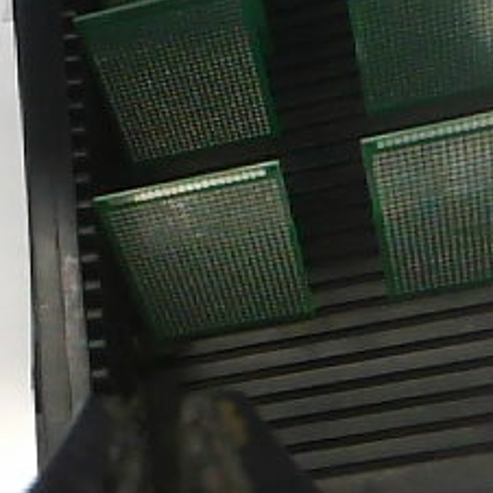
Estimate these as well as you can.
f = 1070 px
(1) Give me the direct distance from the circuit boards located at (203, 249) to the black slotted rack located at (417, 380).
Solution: About 8.5 cm, straight-line.
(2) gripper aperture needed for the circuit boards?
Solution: Probably around 5.8 cm.
